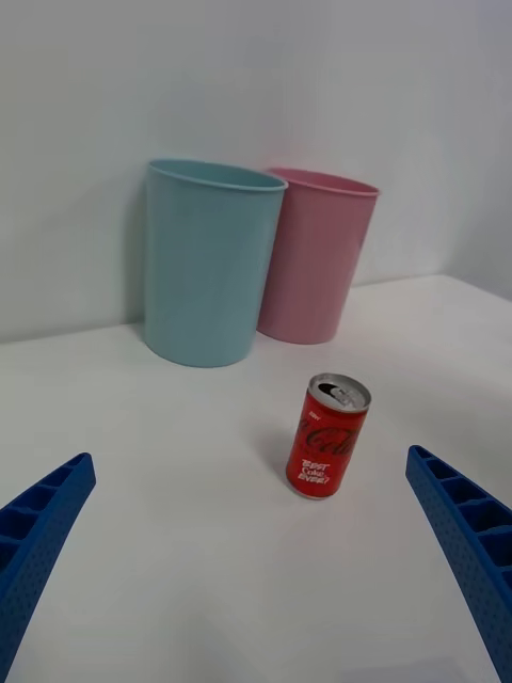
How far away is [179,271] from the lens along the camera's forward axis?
1.528ft

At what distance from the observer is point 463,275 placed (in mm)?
1107

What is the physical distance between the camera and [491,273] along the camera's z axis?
3.938 feet

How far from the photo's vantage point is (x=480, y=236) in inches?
41.82

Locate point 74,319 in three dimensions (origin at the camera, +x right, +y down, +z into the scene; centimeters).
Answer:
(-23.6, -3.2, 54.7)

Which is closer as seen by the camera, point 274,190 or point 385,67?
point 274,190

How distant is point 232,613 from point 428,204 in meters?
0.850

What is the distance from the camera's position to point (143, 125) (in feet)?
1.599

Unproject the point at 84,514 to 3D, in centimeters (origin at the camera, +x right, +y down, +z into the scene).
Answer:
(-13.2, 13.4, 32.5)

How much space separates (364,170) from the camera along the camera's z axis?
0.725 m

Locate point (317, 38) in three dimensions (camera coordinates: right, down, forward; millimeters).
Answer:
(85, -412, 562)

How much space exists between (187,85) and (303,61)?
0.179 m

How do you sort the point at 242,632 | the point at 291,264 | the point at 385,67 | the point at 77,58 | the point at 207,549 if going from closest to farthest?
1. the point at 242,632
2. the point at 207,549
3. the point at 77,58
4. the point at 291,264
5. the point at 385,67

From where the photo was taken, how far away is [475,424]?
50.8cm

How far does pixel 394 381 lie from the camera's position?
22.31 inches

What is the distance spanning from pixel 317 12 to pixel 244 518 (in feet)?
2.028

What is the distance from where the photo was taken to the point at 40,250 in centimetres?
48.6

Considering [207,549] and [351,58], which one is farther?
[351,58]

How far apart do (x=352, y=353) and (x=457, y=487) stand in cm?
49.9

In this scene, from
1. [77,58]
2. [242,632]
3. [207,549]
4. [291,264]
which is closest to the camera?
[242,632]

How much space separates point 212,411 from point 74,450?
14.4 centimetres

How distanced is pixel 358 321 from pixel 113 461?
0.482 metres

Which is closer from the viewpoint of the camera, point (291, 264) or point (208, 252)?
point (208, 252)
